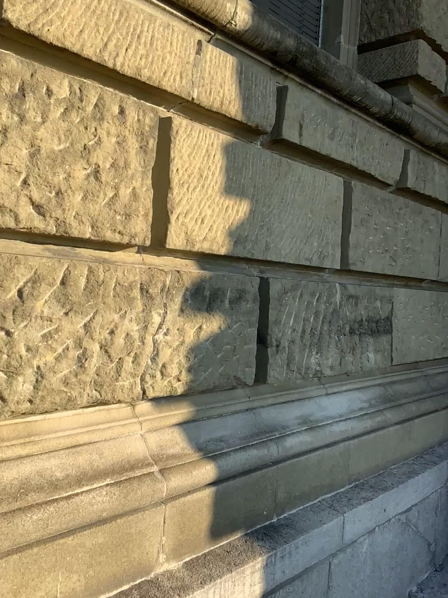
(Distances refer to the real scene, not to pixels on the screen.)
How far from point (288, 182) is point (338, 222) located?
0.44 meters

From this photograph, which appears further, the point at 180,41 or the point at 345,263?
the point at 345,263

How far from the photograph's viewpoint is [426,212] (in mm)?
3202

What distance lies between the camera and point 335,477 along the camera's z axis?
2.51 meters

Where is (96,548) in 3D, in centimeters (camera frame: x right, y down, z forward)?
(-36, 71, 154)

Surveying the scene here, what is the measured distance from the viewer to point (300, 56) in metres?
2.22

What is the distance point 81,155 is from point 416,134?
221 cm

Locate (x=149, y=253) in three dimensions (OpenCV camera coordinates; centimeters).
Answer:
(-25, -15, 180)

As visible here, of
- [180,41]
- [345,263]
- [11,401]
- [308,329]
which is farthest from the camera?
[345,263]

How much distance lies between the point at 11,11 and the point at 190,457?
4.68ft

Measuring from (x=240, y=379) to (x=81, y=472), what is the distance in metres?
0.75

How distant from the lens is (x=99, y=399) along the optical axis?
1642 mm

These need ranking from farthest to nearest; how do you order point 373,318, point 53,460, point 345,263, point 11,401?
point 373,318
point 345,263
point 53,460
point 11,401

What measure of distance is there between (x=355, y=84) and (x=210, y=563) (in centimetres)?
215

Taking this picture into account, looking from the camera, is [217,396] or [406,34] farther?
[406,34]

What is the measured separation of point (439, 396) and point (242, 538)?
1.93 meters

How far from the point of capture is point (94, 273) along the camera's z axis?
1.57 m

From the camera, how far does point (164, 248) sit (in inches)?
72.6

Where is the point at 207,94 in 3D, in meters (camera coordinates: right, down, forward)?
(-0.06, -0.72, 1.87)

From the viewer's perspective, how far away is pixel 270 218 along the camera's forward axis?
7.13ft

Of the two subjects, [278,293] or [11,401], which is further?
[278,293]

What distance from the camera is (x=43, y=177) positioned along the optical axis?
1436 mm

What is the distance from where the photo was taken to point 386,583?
8.75ft
